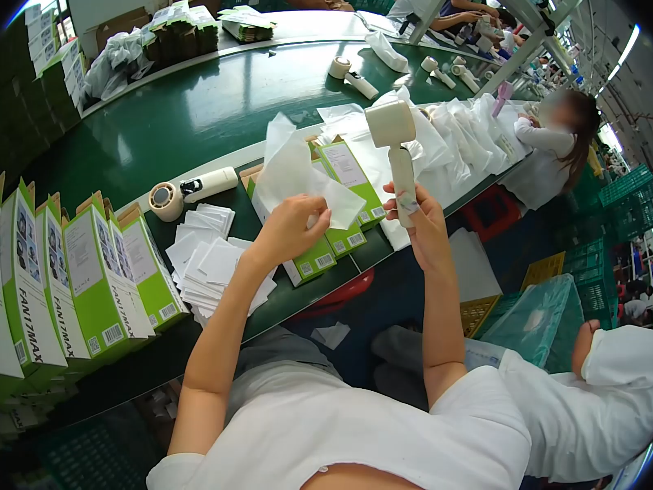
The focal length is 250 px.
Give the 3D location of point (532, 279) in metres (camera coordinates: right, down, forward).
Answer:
(1.587, 0.249, 1.441)

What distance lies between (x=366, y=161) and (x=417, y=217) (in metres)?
0.272

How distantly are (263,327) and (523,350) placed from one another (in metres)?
0.728

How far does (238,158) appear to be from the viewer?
0.459 m

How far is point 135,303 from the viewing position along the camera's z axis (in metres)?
0.255

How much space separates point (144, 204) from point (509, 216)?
1.599 metres

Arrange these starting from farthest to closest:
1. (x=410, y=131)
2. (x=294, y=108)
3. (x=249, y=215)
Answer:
(x=294, y=108) → (x=249, y=215) → (x=410, y=131)

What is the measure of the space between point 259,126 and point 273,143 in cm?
13.8

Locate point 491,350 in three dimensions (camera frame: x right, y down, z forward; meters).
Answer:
(0.430, 0.271, 0.509)

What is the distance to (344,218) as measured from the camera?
38.5cm

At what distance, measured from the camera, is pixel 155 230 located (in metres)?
0.372

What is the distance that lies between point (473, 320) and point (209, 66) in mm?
1581

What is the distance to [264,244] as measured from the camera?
11.93 inches

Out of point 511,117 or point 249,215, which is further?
point 511,117

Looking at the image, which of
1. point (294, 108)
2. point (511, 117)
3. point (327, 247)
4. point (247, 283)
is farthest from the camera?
point (511, 117)

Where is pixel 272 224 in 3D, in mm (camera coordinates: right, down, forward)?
(-69, -26, 317)

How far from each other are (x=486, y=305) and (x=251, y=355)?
1065mm

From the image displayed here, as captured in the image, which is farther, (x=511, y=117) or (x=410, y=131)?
(x=511, y=117)

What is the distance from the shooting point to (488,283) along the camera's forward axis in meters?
1.503

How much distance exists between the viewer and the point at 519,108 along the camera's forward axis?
1017 mm

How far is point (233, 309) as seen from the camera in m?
0.299

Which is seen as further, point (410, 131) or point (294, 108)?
point (294, 108)

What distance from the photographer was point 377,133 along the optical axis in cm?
28.0
